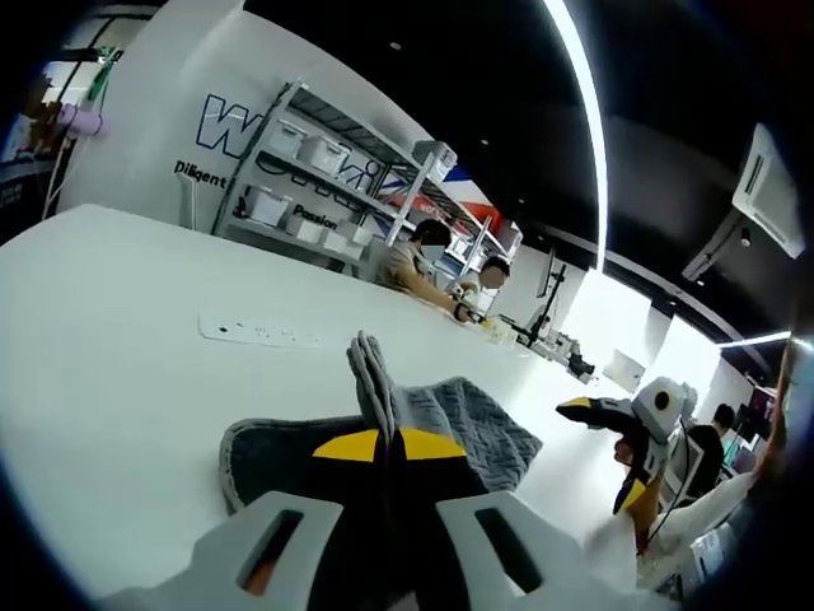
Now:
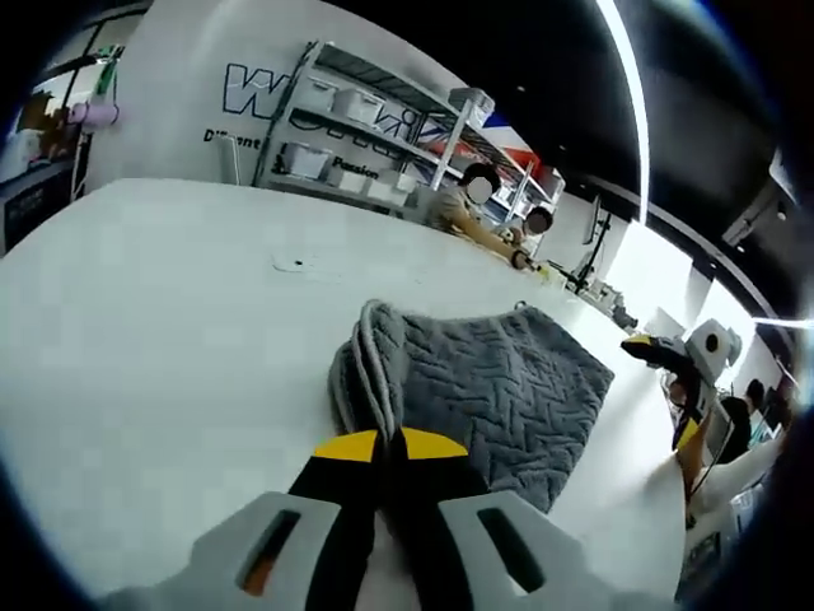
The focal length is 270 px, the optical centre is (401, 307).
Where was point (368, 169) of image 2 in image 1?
[327, 219]
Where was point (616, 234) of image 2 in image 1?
[572, 284]
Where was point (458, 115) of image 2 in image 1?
[419, 168]
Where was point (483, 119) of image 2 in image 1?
[445, 172]
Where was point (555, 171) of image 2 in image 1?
[513, 224]
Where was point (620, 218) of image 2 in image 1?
[577, 267]
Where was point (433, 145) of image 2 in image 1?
[393, 198]
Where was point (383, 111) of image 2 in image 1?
[347, 161]
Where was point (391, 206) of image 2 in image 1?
[346, 260]
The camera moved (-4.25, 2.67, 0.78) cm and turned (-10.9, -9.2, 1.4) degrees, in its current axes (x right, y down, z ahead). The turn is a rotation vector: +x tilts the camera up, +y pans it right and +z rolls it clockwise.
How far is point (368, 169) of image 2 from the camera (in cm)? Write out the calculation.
Match in image 1: (327, 219)
Lens distortion: too large to triangulate
Estimated depth ~ 262.4 cm
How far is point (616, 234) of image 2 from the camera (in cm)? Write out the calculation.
Match in image 1: (572, 284)
Lens distortion: too large to triangulate
Estimated depth ~ 377.9 cm
